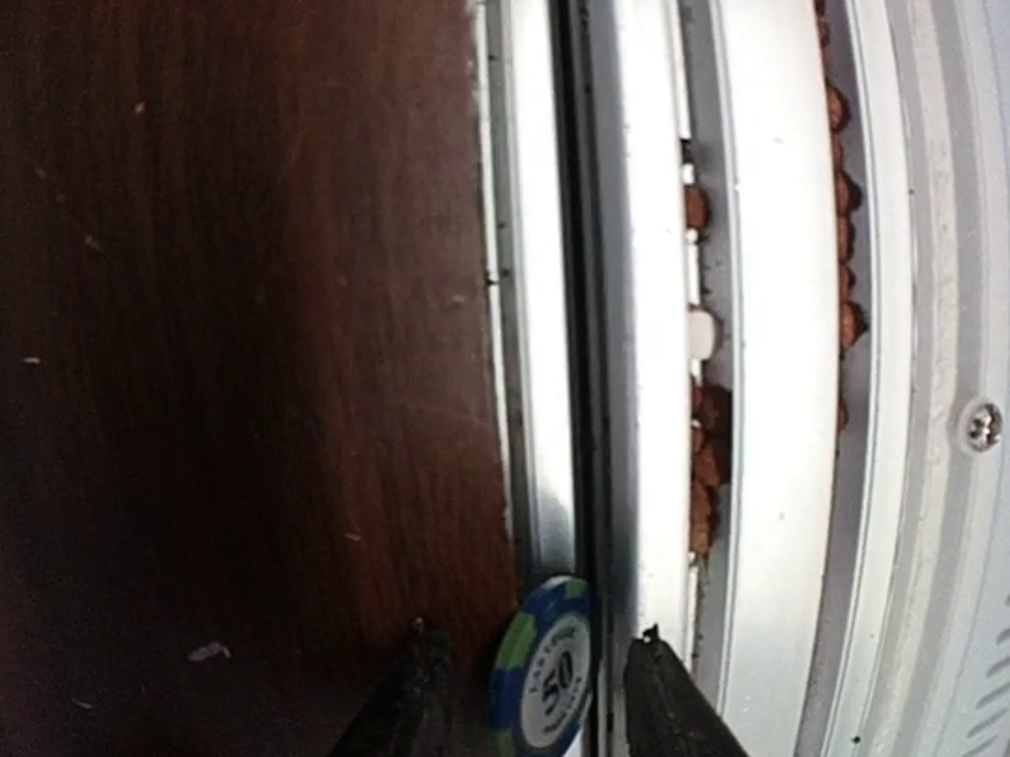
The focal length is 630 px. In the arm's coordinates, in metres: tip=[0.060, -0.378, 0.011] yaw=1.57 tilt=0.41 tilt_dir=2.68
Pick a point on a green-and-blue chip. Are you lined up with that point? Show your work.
Green-and-blue chip: pixel (552, 686)
Where the gripper would land: (539, 663)
Gap right in the picture: about 0.003 m
Gap up in the picture: about -0.007 m
Picture right, in the arm's axes = (cos(yaw), sin(yaw)) = (cos(1.57), sin(1.57)) = (0.001, 1.000)
Picture up, in the arm's axes = (-sin(yaw), cos(yaw)) = (-1.000, 0.001)
Move = gap right * picture right + gap up * picture up = 0.003 * (0.001, 1.000) + (-0.007) * (-1.000, 0.001) = (0.007, 0.003) m
Goal = tip + move = (0.060, -0.378) + (0.007, 0.003) = (0.067, -0.375) m
Distance to move = sqrt(0.007^2 + 0.003^2) = 0.008 m
Lined up (within 0.02 m)? 0.008 < 0.02, so yes
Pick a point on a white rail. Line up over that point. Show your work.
White rail: pixel (760, 251)
Where the gripper would land: (539, 663)
Gap right in the picture: about 0.037 m
Gap up in the picture: about 0.067 m
Picture right, in the arm's axes = (cos(yaw), sin(yaw)) = (cos(1.57), sin(1.57)) = (0.001, 1.000)
Picture up, in the arm's axes = (-sin(yaw), cos(yaw)) = (-1.000, 0.001)
Move = gap right * picture right + gap up * picture up = 0.037 * (0.001, 1.000) + 0.067 * (-1.000, 0.001) = (-0.067, 0.037) m
Goal = tip + move = (0.060, -0.378) + (-0.067, 0.037) = (-0.007, -0.341) m
Distance to move = sqrt((-0.067)^2 + 0.037^2) = 0.077 m
Lined up to begin with (within 0.02 m)? 0.077 >= 0.02, so no
